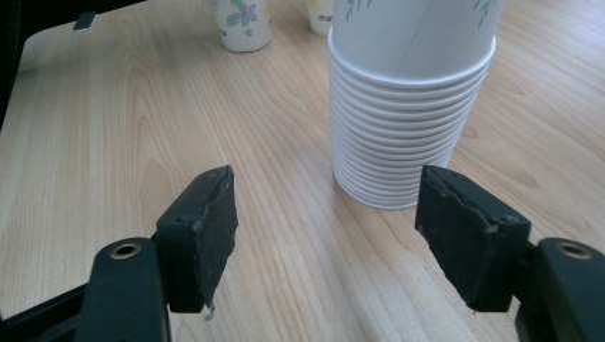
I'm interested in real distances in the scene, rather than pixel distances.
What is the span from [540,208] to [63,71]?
45.1 cm

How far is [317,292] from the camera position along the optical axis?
0.165 metres

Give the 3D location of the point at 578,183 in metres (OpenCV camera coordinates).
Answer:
(0.171, 0.008, 0.190)

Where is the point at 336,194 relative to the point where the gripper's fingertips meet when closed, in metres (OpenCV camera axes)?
(0.014, 0.009, 0.091)

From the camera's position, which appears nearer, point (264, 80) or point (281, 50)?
point (264, 80)

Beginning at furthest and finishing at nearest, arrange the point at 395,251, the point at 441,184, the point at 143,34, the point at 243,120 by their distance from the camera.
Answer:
the point at 143,34 > the point at 243,120 > the point at 395,251 > the point at 441,184

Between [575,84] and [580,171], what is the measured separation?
0.093 meters

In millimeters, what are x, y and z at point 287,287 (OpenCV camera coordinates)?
(-8, 64, 169)

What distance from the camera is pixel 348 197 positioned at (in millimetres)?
200

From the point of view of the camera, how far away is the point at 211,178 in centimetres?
9.0

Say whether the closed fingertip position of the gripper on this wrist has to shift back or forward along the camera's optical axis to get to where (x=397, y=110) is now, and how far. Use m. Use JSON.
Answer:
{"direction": "forward", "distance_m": 0.019}

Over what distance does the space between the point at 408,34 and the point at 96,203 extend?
0.226 metres

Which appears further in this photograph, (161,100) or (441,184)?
(161,100)

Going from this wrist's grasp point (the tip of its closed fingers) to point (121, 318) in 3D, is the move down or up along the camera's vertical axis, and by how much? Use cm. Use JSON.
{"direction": "down", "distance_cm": 1.8}

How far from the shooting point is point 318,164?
0.721ft

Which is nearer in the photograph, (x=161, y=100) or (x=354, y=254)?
(x=354, y=254)

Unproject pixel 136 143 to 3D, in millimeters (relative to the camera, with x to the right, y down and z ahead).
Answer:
(-136, -23, 253)

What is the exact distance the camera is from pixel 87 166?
24.3 cm

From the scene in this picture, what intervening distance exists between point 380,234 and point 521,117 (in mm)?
147

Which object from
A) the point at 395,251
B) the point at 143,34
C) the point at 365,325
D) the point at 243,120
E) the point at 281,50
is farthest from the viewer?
the point at 143,34

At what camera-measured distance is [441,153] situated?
0.158 m

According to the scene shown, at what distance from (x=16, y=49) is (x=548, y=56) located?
0.558 metres

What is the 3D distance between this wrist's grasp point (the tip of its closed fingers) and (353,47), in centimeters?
5.8

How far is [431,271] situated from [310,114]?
146 millimetres

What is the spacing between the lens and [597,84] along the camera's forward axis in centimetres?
24.1

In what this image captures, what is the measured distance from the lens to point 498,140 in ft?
0.712

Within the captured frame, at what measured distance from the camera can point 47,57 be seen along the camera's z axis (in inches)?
14.21
